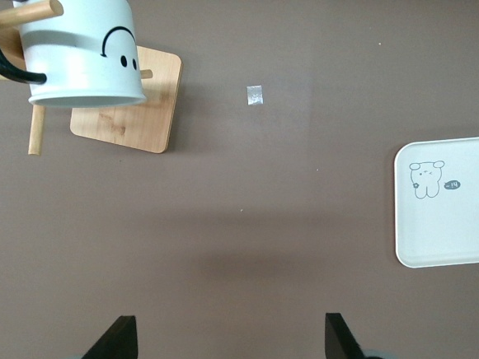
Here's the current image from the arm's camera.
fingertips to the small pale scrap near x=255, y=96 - 0.428 m
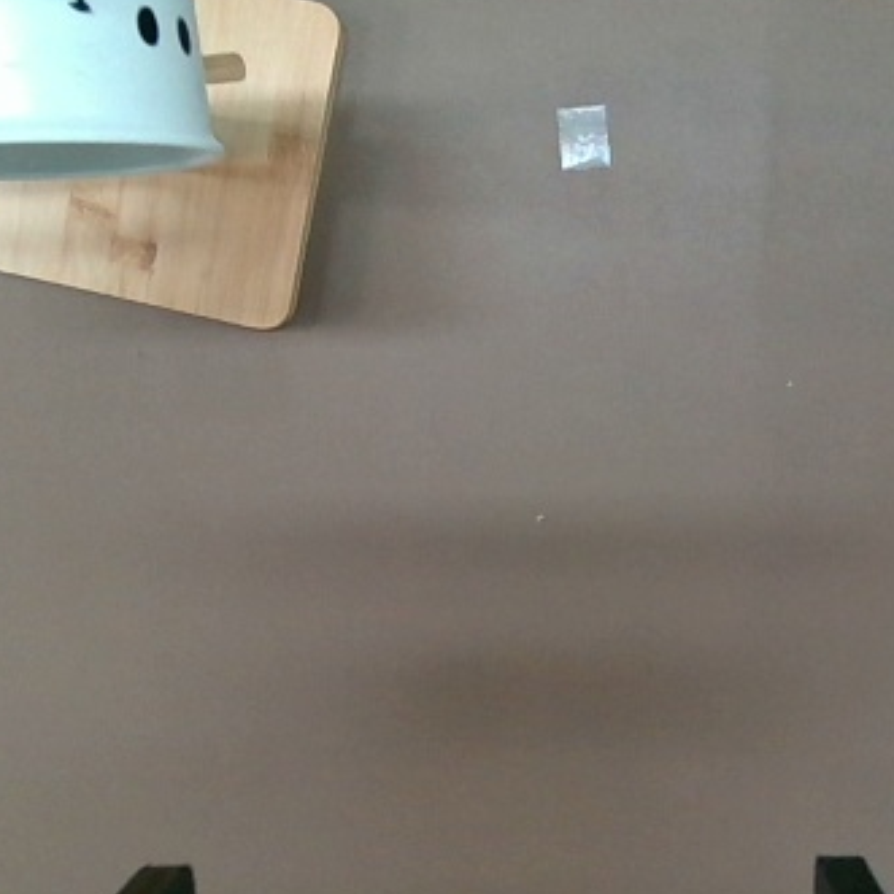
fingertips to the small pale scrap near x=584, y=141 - 0.425 m
